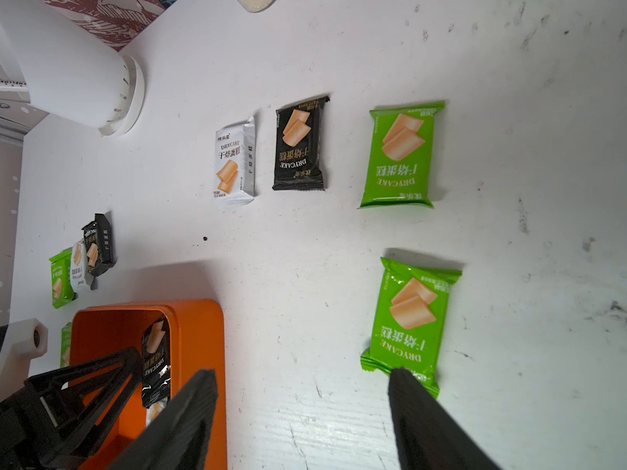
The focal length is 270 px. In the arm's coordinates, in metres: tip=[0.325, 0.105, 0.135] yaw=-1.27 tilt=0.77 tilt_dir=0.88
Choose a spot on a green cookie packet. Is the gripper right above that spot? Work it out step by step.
Green cookie packet: at (410, 319)
Where the gripper would land: (374, 329)
Error right in the image ≈ 0.025 m
Error up in the image ≈ 0.008 m
Image right, in the arm's axes = (cos(yaw), sin(yaw)) = (cos(-1.27), sin(-1.27)) = (0.296, -0.955)
Image up, in the arm's axes = (-sin(yaw), cos(yaw)) = (0.955, 0.296)
Move = error right × image right + error up × image up = 0.025 × (0.296, -0.955) + 0.008 × (0.955, 0.296) = (0.015, -0.022) m
Target = tip + move = (0.325, 0.105) + (0.015, -0.022) = (0.340, 0.083) m
Length of the move = √(0.015² + (-0.022)²) = 0.027 m
Lined up (within 0.02 m)? 0.027 ≥ 0.02, so no
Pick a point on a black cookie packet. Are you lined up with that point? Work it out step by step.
Black cookie packet: at (156, 360)
Where the gripper would land: (374, 329)
Error right in the image ≈ -0.213 m
Error up in the image ≈ -0.045 m
Image right, in the arm's axes = (cos(yaw), sin(yaw)) = (cos(-1.27), sin(-1.27)) = (0.296, -0.955)
Image up, in the arm's axes = (-sin(yaw), cos(yaw)) = (0.955, 0.296)
Move = error right × image right + error up × image up = -0.213 × (0.296, -0.955) + (-0.045) × (0.955, 0.296) = (-0.106, 0.190) m
Target = tip + move = (0.325, 0.105) + (-0.106, 0.190) = (0.219, 0.295) m
Length of the move = √((-0.106)² + 0.190²) = 0.218 m
Lined up (within 0.02 m)? 0.218 ≥ 0.02, so no
